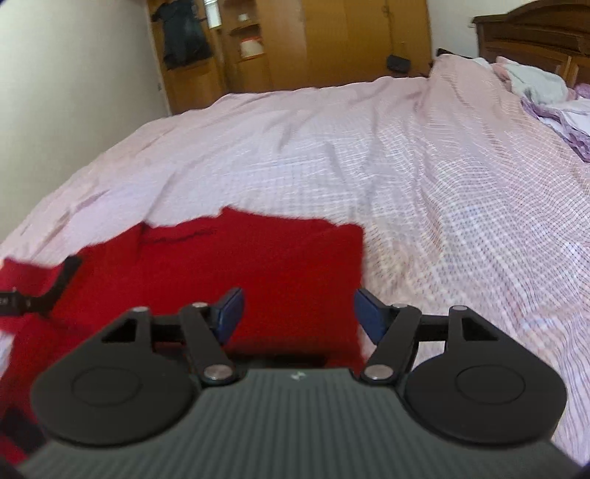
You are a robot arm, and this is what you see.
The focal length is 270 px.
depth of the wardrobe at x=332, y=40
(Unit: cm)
200.2 cm
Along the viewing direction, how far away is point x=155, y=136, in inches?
37.4 in
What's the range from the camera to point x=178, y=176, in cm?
51.1 cm
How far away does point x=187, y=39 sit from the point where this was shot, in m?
2.062 m
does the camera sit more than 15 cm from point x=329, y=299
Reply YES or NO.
YES
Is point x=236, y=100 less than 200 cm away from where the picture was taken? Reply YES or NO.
YES
